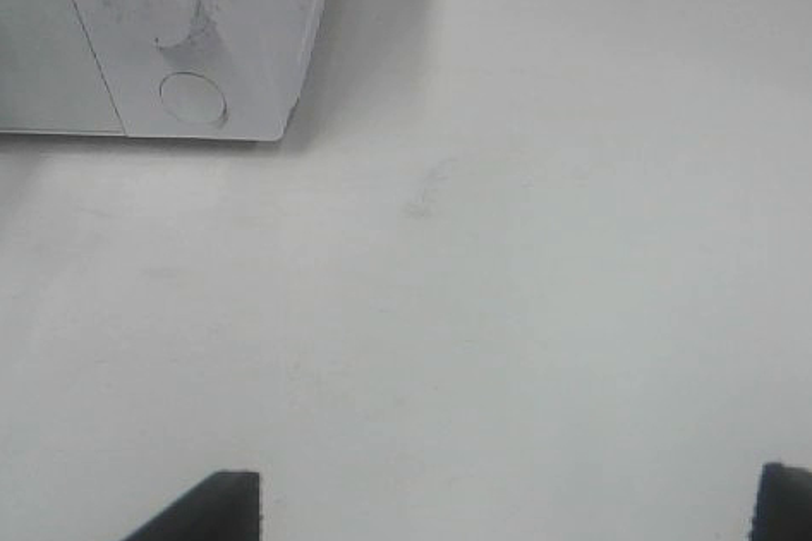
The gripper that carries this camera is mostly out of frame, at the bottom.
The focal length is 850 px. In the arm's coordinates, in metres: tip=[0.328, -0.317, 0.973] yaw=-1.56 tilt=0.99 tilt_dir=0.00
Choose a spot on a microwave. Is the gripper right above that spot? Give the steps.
Microwave: pixel (215, 31)
Where the gripper would land: below the picture
Error right in the picture ≈ -0.142 m
Error up in the picture ≈ 0.341 m
Picture right, in the arm's axes = (cos(yaw), sin(yaw)) = (cos(-1.56), sin(-1.56)) = (0.011, -1.000)
Picture up, in the arm's axes = (-sin(yaw), cos(yaw)) = (1.000, 0.011)
Move = error right × picture right + error up × picture up = -0.142 × (0.011, -1.000) + 0.341 × (1.000, 0.011) = (0.339, 0.146) m
New position = tip + move = (0.328, -0.317) + (0.339, 0.146) = (0.667, -0.171) m
Distance to move = √(0.339² + 0.146²) = 0.369 m
Lined up (within 0.02 m)? 0.369 ≥ 0.02, so no
